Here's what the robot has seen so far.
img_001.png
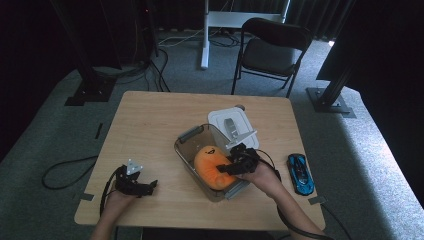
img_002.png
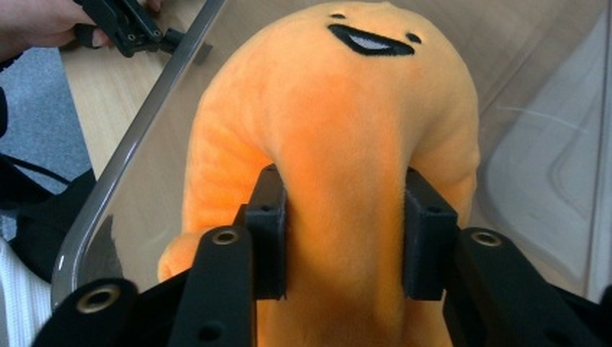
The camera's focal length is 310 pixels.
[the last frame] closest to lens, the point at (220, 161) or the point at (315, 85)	The point at (315, 85)
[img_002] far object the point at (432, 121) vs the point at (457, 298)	The point at (432, 121)
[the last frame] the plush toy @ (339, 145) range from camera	7.8 cm
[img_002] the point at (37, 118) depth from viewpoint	116.4 cm
